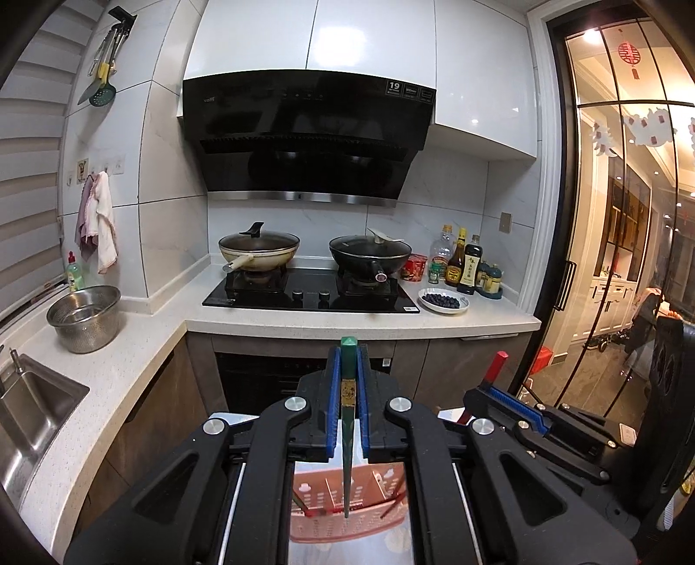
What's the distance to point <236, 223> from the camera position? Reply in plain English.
120.7 centimetres or so.
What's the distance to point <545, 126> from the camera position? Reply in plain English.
74.2 centimetres or so.
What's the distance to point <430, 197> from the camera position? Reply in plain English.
127.4 centimetres or so.
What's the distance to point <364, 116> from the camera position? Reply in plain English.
78.1 centimetres or so.
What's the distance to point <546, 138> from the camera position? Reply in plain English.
75.6 centimetres or so.
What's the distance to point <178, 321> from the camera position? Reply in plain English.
69.2 centimetres or so.
